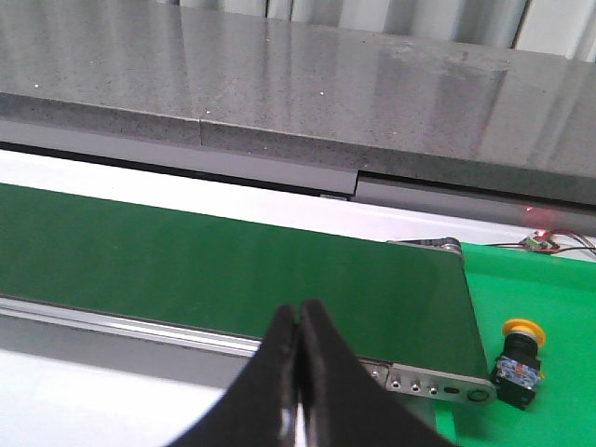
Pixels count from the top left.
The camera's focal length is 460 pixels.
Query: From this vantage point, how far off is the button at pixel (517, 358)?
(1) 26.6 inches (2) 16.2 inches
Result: 2
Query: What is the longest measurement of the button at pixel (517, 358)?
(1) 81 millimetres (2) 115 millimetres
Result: 1
